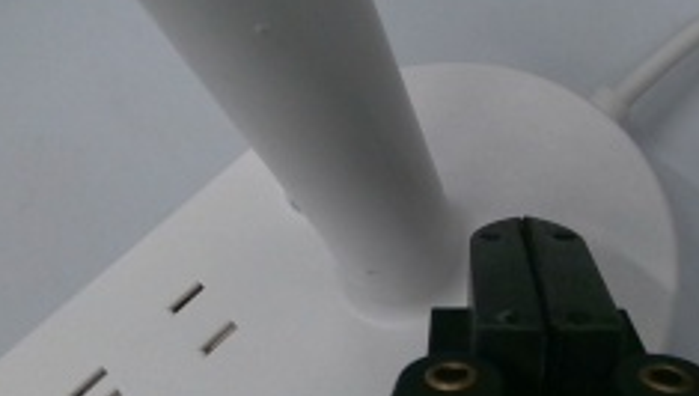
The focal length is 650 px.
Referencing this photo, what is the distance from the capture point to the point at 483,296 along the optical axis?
7.7 centimetres

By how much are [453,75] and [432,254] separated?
0.06 metres

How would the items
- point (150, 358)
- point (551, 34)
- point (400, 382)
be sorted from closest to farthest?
point (400, 382) < point (150, 358) < point (551, 34)

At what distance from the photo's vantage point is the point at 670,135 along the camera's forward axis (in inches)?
6.06

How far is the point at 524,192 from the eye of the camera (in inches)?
4.90

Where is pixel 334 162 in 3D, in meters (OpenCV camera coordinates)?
(-0.002, -0.005, 0.086)

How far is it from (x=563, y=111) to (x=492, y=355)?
77 mm

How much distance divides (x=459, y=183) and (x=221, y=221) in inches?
2.06

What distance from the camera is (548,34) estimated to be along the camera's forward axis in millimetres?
185

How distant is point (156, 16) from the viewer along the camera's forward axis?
0.07 m

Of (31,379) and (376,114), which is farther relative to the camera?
(31,379)

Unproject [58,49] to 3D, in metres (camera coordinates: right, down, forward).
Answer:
(-0.103, -0.053, 0.254)

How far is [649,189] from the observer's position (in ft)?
0.38

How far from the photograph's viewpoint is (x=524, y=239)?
0.298ft

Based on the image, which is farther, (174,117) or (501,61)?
(174,117)

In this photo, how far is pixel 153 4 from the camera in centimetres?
6.8

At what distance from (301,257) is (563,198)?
0.175 ft

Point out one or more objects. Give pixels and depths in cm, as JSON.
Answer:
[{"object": "lamp", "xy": [272, 58], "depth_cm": 7.0}]
